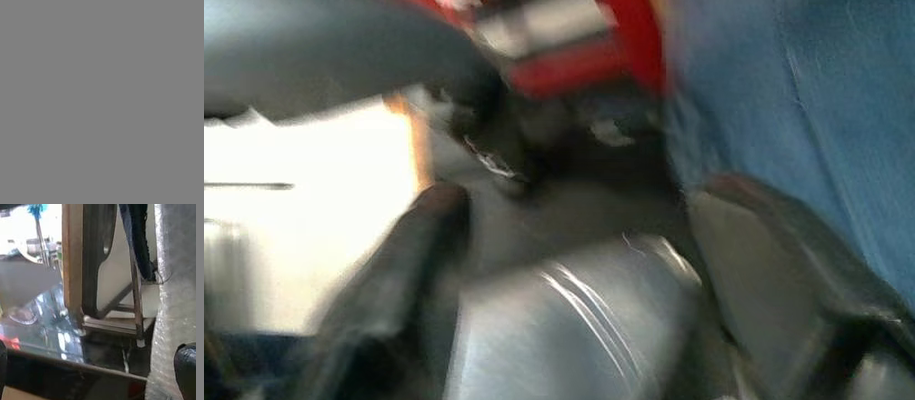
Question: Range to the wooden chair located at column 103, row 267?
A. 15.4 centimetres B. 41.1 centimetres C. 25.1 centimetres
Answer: B

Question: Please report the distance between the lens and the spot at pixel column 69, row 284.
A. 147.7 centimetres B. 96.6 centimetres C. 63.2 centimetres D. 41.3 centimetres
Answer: D

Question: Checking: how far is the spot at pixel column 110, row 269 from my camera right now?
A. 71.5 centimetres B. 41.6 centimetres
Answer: B

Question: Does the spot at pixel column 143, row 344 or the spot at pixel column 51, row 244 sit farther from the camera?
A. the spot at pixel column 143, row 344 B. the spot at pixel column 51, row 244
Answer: B

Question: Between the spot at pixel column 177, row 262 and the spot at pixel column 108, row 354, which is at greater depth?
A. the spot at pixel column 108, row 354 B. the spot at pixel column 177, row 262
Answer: A

